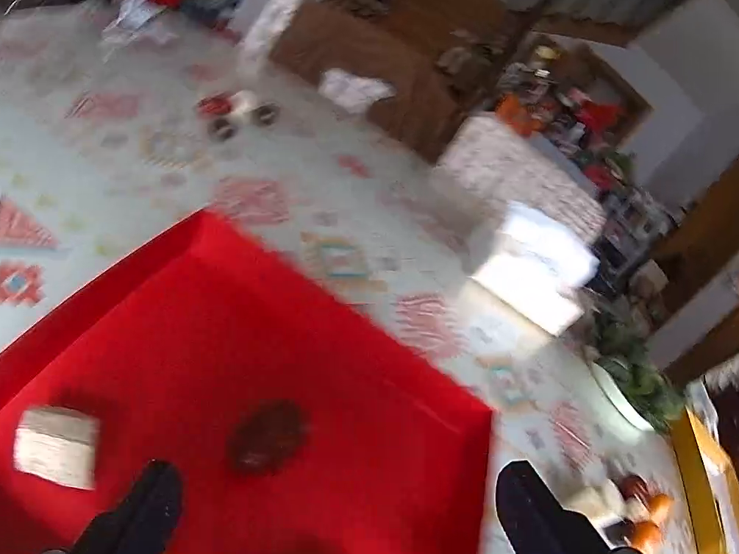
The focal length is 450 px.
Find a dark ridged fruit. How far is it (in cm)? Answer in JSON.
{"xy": [268, 436], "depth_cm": 20.2}
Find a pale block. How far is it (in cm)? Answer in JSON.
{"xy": [56, 448], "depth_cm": 14.1}
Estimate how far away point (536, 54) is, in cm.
228.8
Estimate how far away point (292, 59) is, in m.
0.807
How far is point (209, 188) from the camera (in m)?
0.345
